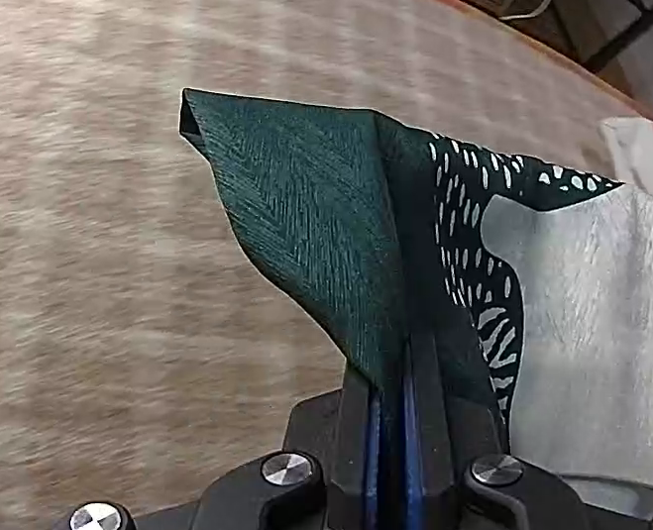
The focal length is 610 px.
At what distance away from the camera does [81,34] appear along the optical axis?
0.238 m

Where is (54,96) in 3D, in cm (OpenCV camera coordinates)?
(-11.0, -6.4, 22.0)

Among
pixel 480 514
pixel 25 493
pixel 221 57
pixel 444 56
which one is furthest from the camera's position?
pixel 444 56

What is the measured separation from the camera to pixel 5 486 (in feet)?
0.532

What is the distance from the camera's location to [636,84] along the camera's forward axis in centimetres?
143.5

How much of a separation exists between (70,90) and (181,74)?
5.2 cm

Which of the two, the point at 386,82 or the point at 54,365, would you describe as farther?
the point at 386,82

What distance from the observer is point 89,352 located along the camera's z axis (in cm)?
19.3

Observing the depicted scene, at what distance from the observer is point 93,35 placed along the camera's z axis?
240 millimetres

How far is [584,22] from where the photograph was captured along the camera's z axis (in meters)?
1.363

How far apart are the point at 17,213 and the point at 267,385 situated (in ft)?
0.357

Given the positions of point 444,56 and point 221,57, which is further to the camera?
point 444,56

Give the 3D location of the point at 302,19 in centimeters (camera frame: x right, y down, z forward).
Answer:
(-1.5, -13.3, 31.2)

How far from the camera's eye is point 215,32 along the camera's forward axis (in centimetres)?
27.6

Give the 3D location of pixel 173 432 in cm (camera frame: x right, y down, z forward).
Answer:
(-5.2, 5.7, 19.5)

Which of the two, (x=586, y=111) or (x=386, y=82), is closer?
(x=386, y=82)

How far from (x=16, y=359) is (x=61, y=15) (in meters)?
0.152

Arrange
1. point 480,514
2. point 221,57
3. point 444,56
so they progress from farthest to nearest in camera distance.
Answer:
point 444,56, point 221,57, point 480,514

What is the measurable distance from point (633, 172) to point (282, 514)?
38.8 cm

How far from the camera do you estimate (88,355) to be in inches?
7.55

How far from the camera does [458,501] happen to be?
0.262 feet

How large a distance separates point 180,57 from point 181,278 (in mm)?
106

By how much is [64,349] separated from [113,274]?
1.29 inches
